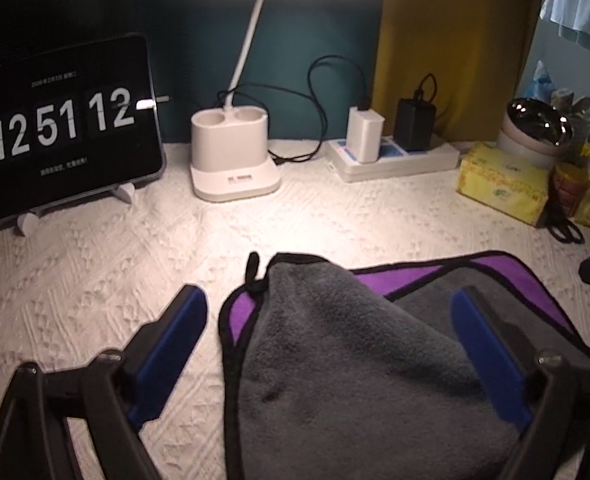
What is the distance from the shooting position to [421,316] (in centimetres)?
24.4

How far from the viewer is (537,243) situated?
0.319 metres

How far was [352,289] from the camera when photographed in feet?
0.730

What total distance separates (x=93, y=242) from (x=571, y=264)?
52.6 centimetres

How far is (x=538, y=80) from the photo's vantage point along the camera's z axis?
1.343 feet

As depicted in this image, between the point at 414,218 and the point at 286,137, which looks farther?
the point at 286,137

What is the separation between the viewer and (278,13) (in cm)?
32.3

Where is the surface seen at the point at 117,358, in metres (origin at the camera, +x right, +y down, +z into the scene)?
(-0.049, 0.033, 0.077)

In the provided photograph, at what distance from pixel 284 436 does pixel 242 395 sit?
36 millimetres

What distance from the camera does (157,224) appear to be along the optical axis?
32.0cm

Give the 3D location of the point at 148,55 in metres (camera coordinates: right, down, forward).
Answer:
(-0.186, -0.216, 0.328)

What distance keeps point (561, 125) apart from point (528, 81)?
0.386 feet

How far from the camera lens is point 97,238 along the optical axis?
294mm

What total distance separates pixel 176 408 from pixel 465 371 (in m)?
0.184

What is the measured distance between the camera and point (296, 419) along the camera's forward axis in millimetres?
180

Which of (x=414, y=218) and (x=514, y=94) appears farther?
(x=514, y=94)

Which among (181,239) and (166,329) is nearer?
(166,329)
